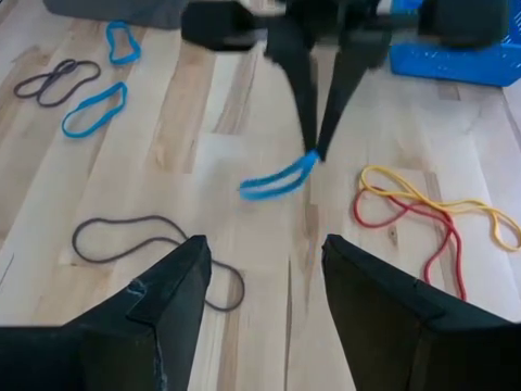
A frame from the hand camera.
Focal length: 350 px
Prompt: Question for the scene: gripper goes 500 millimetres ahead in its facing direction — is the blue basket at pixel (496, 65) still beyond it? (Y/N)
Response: N

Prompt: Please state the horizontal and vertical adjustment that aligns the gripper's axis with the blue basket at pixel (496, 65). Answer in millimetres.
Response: Shift 247 millimetres right and 52 millimetres up.

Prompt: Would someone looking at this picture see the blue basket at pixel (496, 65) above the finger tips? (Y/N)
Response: Y.

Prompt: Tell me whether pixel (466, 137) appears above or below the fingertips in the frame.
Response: Pixel (466, 137) appears above the fingertips in the frame.

